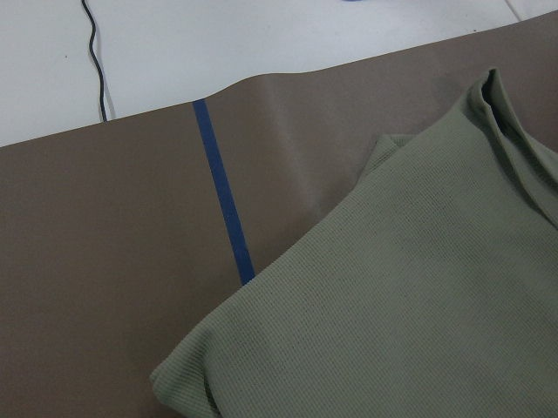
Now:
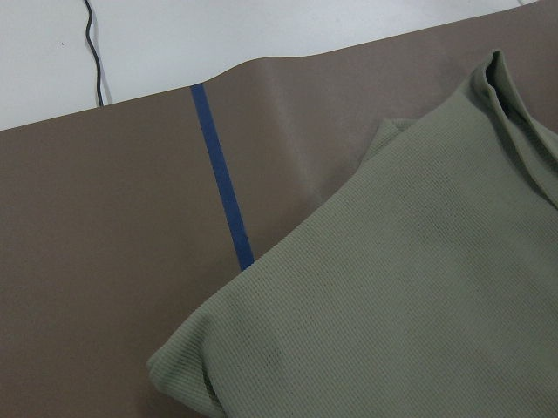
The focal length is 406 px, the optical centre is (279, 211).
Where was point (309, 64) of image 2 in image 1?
[309, 81]
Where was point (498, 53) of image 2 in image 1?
[494, 71]
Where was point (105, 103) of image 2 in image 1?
[109, 117]
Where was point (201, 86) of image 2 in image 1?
[203, 102]
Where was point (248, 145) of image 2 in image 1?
[249, 160]
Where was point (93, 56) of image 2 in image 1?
[97, 69]
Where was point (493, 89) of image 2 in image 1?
[489, 106]
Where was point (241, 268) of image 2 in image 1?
[241, 282]
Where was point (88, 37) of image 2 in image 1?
[91, 50]
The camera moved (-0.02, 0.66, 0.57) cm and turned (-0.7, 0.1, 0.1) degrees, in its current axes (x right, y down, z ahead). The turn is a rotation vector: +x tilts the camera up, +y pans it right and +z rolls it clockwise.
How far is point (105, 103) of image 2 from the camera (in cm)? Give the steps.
Match in image 1: (109, 117)
Lens distortion: small
With the camera's turn undone = (109, 117) rotated by (0.7, -0.1, -0.1) degrees = (108, 112)
Parallax in y = 112 - 103 = 9 px, too small to triangulate
Estimated depth: about 43.5 cm
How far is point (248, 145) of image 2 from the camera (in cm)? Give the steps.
Match in image 1: (249, 160)
Lens distortion: small
With the camera's turn undone = (249, 160) rotated by (0.7, -0.1, -0.1) degrees = (248, 155)
Parallax in y = 155 - 145 = 10 px
Pixels from centre = 155 - 211 = -56 px
Depth = (focal length * move down - pixels from centre * move ahead) / parallax = (406 * 0.66 - (-56) * 0.57) / 10 = (267.96 - (-31.92)) / 10 = 299.88 / 10 = 30.0 cm
